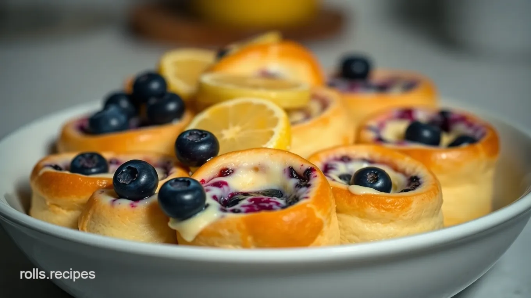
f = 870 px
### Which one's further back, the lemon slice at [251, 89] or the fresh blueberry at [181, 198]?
lemon slice

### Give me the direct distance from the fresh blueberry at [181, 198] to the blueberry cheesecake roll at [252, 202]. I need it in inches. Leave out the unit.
1.1

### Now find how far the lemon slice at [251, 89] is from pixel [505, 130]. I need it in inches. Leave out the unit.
5.1

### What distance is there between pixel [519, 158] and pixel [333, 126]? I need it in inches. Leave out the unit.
3.5

